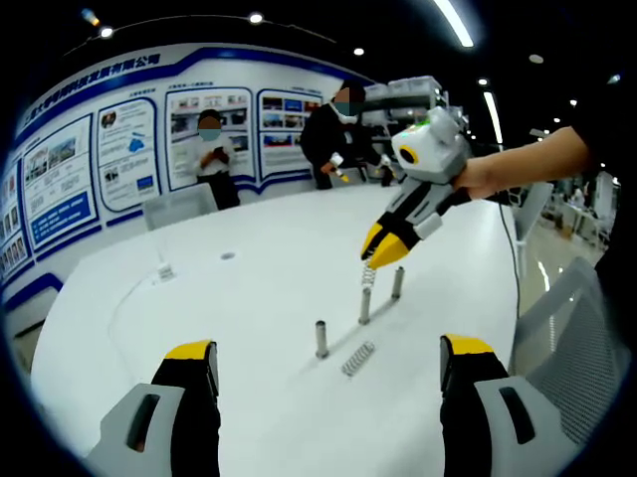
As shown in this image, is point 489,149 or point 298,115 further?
point 489,149

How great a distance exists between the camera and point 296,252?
51.5 centimetres

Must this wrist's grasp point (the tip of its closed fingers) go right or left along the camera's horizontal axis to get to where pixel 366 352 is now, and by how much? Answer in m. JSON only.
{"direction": "right", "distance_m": 0.050}

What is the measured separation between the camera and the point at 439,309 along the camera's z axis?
0.301 meters

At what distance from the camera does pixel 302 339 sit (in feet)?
0.876

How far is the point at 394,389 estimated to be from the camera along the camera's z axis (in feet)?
0.611

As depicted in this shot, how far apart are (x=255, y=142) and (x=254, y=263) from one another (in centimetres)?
204.4

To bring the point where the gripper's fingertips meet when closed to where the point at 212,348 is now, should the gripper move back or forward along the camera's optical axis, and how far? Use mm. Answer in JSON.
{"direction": "back", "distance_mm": 25}

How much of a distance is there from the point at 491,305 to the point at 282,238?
554 mm

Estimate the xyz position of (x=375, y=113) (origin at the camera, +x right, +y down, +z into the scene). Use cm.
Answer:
(86.1, -218.6, 298.9)

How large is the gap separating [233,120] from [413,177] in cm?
221.6

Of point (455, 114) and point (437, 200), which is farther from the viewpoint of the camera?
point (455, 114)

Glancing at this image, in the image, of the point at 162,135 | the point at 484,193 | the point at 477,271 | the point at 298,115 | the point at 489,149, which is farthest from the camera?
the point at 489,149

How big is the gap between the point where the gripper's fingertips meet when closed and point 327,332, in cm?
17.6

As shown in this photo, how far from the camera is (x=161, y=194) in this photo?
1.538 meters

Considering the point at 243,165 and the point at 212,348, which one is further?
the point at 243,165

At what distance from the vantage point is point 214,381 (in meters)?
0.075

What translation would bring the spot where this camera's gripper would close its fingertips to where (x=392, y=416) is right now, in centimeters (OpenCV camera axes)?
(6.7, 12.0, 3.8)

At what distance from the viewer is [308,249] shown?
20.97 inches

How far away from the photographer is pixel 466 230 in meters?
0.646

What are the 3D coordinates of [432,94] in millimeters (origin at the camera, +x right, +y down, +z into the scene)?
(1165, -1608, 1633)

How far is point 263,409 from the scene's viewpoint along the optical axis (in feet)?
0.545

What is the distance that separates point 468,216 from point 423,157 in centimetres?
84.1

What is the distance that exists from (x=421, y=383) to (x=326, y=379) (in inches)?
4.40

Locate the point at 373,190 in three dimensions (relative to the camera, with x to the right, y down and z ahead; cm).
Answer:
(33.8, -36.7, 139.1)

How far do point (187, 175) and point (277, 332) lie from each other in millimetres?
2040

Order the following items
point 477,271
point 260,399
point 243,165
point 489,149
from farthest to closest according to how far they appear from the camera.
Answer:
point 489,149 > point 243,165 > point 477,271 > point 260,399
